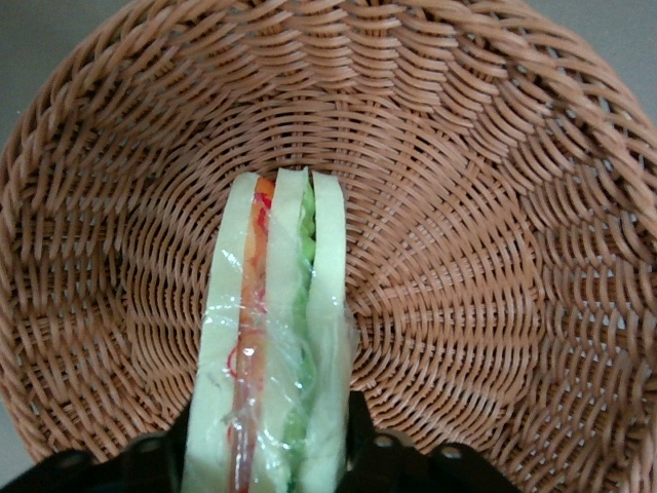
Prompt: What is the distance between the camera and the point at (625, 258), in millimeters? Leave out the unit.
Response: 148

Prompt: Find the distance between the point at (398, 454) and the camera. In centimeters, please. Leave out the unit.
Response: 10.6

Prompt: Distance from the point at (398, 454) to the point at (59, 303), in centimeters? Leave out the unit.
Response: 17.3

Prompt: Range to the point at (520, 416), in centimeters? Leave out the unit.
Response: 19.1

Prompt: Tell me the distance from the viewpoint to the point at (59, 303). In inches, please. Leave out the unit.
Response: 7.5

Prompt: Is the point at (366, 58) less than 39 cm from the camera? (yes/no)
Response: Yes.

